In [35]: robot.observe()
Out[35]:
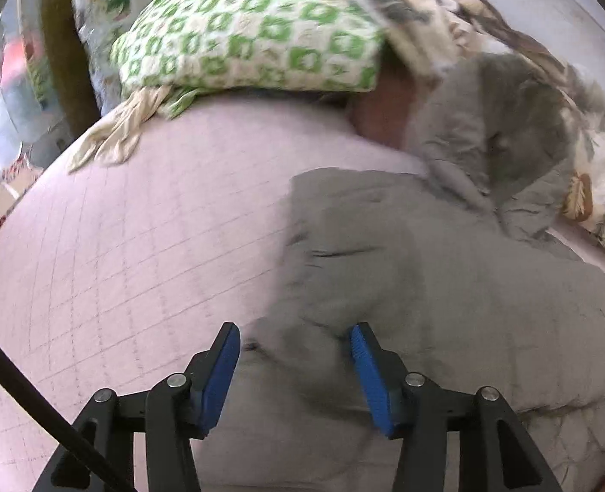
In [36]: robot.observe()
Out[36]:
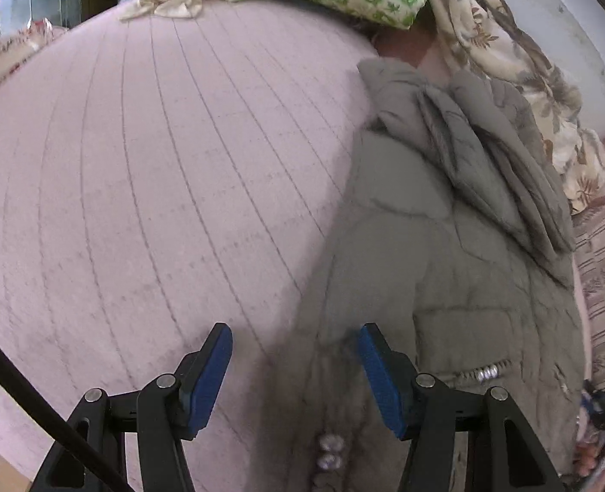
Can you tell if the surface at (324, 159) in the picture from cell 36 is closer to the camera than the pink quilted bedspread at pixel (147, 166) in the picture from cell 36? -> no
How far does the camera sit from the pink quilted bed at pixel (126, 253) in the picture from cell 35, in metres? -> 0.22
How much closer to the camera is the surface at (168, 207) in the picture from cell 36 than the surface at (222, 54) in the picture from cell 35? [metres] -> 0.16
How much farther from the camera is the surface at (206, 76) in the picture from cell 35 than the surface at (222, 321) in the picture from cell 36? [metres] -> 0.21
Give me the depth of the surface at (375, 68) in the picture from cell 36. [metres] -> 0.26
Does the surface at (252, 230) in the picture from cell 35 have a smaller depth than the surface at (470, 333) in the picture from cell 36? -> no
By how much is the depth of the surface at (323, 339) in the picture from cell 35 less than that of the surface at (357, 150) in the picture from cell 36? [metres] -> 0.05
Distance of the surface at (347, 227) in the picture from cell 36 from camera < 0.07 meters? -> no
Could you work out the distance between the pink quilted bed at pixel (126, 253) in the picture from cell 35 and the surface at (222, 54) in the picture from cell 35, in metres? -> 0.30
